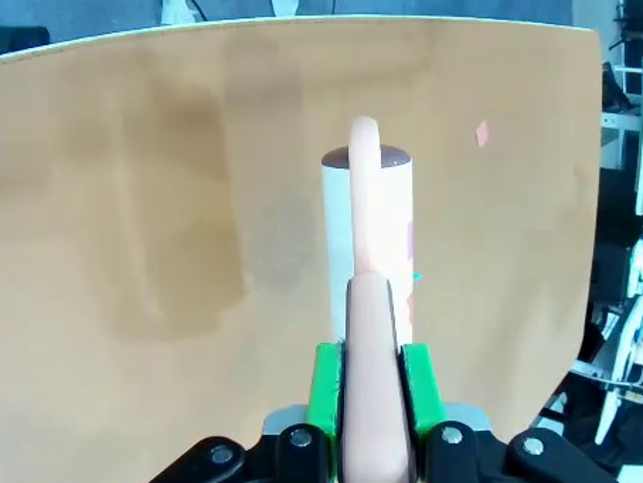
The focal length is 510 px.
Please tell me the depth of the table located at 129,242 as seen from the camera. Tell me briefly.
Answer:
Maybe 229 mm.
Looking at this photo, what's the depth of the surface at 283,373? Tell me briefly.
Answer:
Roughly 318 mm from the viewpoint.
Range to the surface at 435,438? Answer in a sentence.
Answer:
That's 107 mm.
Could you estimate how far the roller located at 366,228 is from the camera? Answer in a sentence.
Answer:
The camera is 166 mm from the roller located at 366,228.
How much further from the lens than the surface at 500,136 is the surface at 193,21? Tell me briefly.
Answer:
Something like 598 mm.
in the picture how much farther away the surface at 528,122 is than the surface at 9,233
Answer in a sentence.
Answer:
I'd say 328 mm.
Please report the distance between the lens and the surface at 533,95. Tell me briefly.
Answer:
Close to 514 mm.
